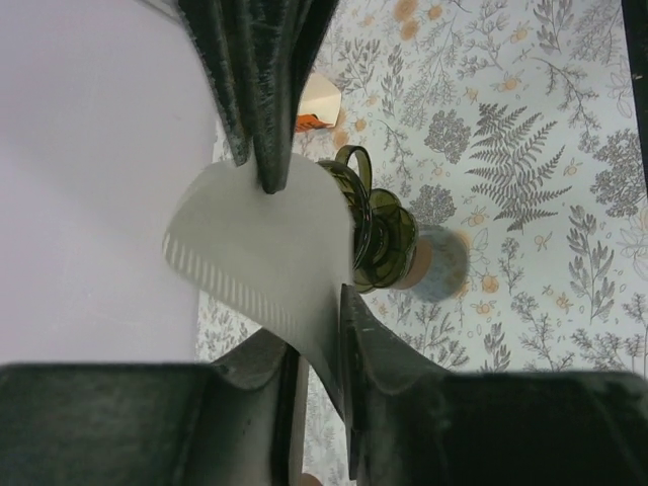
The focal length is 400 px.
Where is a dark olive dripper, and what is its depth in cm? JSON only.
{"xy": [386, 233], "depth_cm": 33.6}
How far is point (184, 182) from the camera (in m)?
0.799
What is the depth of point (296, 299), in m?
0.114
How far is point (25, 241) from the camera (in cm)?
58.8
